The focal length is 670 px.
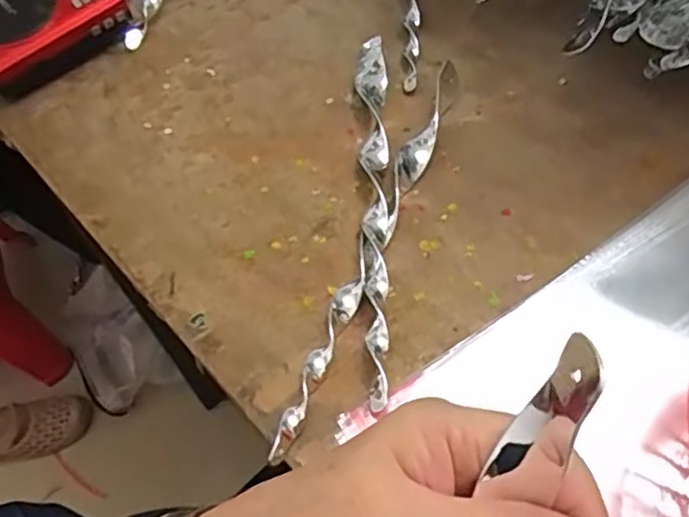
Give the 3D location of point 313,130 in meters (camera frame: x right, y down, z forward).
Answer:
(-0.022, -0.089, 0.472)

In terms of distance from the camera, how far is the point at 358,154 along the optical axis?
449mm

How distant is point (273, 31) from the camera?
0.542 meters

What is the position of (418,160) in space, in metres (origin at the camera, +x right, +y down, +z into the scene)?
(0.048, -0.064, 0.438)

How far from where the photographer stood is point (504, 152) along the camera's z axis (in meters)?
0.442

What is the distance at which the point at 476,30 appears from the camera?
0.520 metres

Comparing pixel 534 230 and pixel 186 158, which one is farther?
pixel 186 158

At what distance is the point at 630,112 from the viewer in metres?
0.447

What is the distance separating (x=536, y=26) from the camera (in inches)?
20.33

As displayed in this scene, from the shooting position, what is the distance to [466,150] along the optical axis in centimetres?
44.7

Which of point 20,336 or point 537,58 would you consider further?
point 20,336

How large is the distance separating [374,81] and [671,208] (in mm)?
221

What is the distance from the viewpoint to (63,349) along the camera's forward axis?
4.112 feet

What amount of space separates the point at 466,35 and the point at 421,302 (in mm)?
245

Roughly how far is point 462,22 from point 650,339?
0.293m

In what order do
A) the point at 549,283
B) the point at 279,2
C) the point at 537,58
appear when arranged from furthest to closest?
the point at 279,2 → the point at 537,58 → the point at 549,283

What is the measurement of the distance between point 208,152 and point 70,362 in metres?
0.885

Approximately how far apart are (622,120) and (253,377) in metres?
0.292

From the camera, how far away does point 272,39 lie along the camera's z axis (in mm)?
535

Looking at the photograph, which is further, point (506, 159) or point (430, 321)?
point (506, 159)

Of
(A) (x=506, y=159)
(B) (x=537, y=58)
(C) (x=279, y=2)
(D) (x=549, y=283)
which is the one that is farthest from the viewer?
(C) (x=279, y=2)

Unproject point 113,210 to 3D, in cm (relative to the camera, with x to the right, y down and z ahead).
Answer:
(-15.0, -3.1, 44.3)

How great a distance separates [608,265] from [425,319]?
0.349 feet
